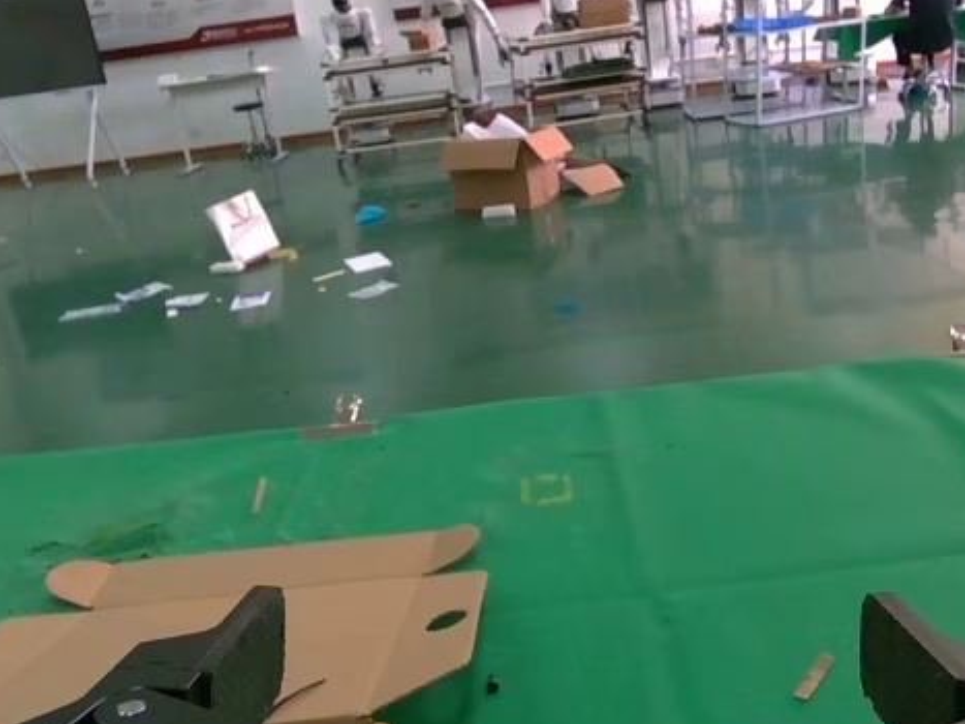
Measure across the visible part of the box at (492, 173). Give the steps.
Real size ≈ 57.1 cm
Endpoints: (451, 179), (558, 166)
Size in the image = √((558 - 451)² + (179 - 166)²) = 108 px
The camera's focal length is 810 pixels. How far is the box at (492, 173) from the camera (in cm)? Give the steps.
Depth = focal length × real size / size in the image = 810 × 57.1 / 108 = 428.2 cm
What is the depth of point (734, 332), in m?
2.737
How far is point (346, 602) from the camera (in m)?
0.508
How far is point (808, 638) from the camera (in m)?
0.449
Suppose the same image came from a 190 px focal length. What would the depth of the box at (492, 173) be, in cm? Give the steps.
Depth = focal length × real size / size in the image = 190 × 57.1 / 108 = 100.5 cm
